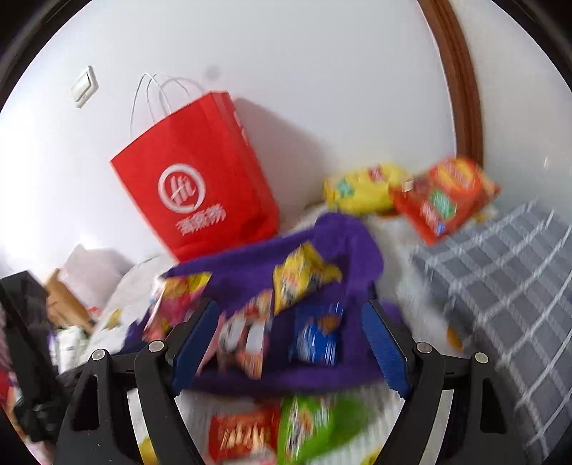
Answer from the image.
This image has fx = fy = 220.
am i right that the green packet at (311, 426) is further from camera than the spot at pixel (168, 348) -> Yes.
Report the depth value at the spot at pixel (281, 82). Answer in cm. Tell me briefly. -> From where the picture was taken, the spot at pixel (281, 82) is about 32.1 cm away.
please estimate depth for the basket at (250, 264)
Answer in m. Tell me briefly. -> Measured from the camera, the basket at (250, 264) is 0.335 m away.
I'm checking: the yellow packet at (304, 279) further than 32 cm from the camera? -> No.
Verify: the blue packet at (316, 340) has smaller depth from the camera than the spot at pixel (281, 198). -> Yes.
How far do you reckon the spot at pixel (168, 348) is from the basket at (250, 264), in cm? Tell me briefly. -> Between the spot at pixel (168, 348) and the basket at (250, 264), the distance is 26.8 cm.
